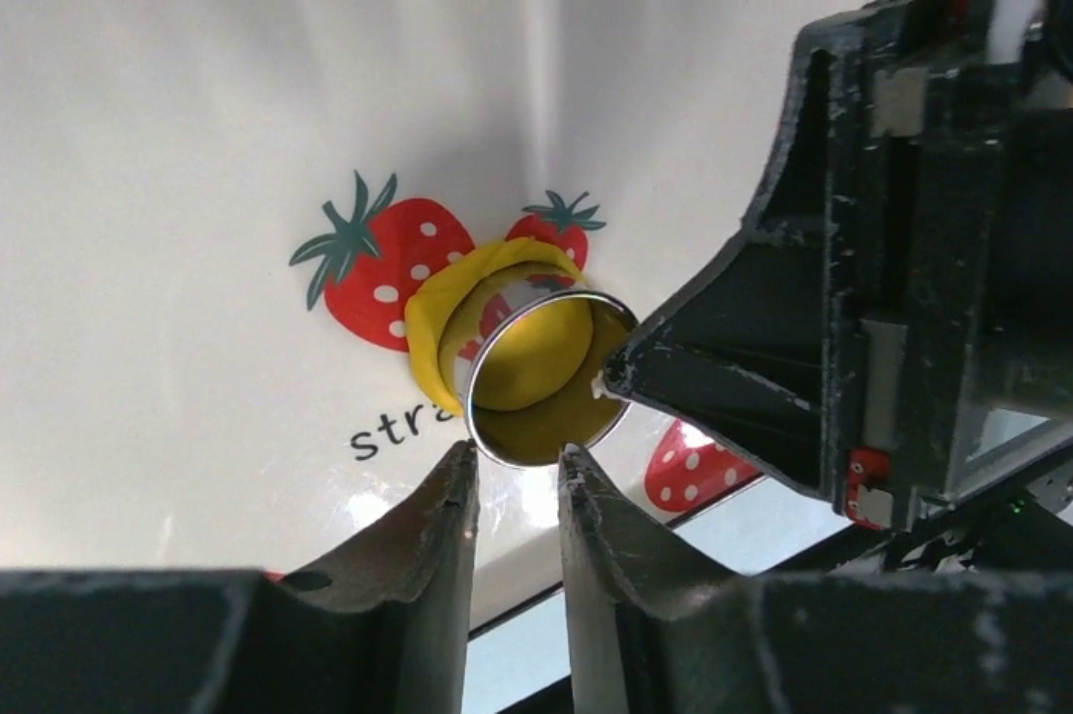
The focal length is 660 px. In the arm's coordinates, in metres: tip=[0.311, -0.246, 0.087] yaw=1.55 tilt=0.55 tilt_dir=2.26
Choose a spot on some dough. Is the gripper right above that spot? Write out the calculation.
Dough: pixel (442, 319)
Spot straight below the gripper: (424, 331)
Gap right in the picture ~ 0.006 m
Gap up in the picture ~ 0.003 m
Picture right, in the arm's axes = (cos(yaw), sin(yaw)) = (cos(1.55), sin(1.55)) = (0.021, 1.000)
Picture up, in the arm's axes = (-sin(yaw), cos(yaw)) = (-1.000, 0.021)
Move = gap right * picture right + gap up * picture up = 0.006 * (0.021, 1.000) + 0.003 * (-1.000, 0.021) = (-0.003, 0.006) m
Goal = tip + move = (0.311, -0.246) + (-0.003, 0.006) = (0.308, -0.240) m
Distance to move = sqrt((-0.003)**2 + 0.006**2) = 0.007 m
Lined up (within 0.02 m)? 0.007 < 0.02, so yes
